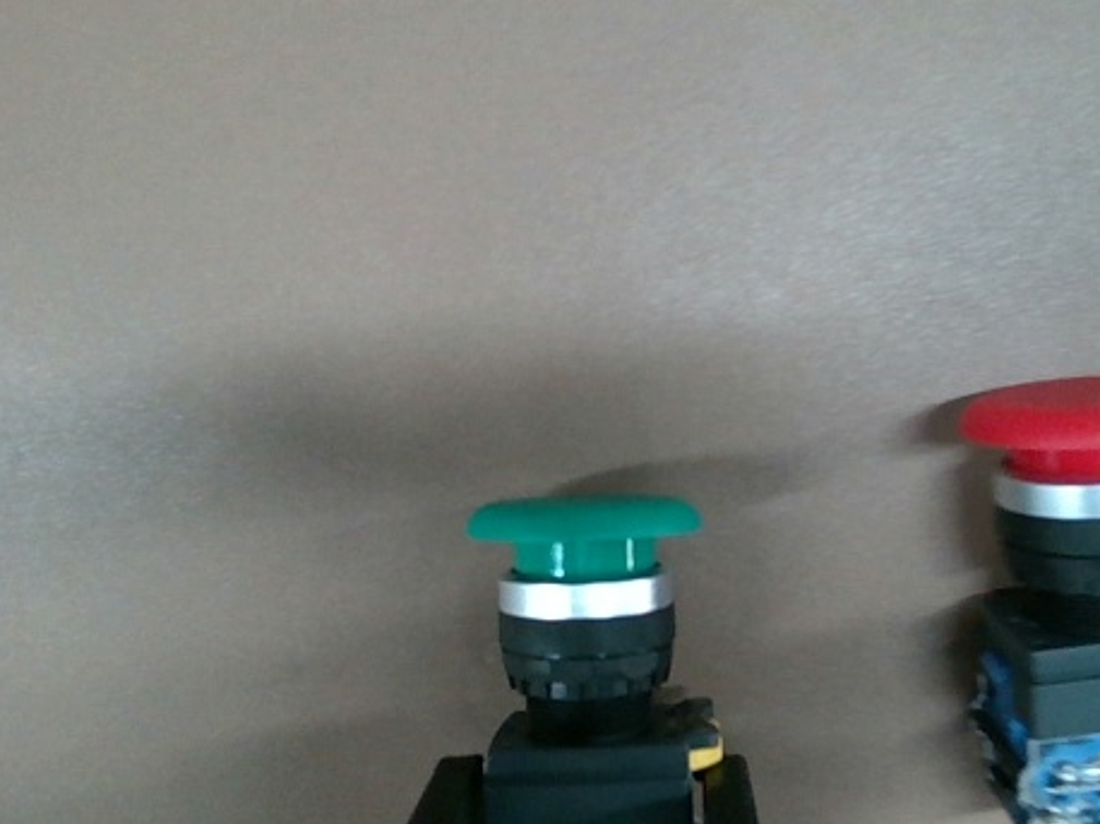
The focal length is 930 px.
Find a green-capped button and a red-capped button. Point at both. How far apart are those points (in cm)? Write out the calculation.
Green-capped button: pixel (568, 536), depth: about 14.4 cm
Red-capped button: pixel (1086, 428), depth: about 14.1 cm
Gap in the image plane: about 8.1 cm
Depth gap = 14.4 - 14.1 = 0.3 cm
Distance = sqrt(gap in the image plane^2 + depth gap^2) = sqrt(8.1^2 + 0.3^2) = 8.1 cm
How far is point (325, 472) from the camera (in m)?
0.173
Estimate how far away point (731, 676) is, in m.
0.177
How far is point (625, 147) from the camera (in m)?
0.164
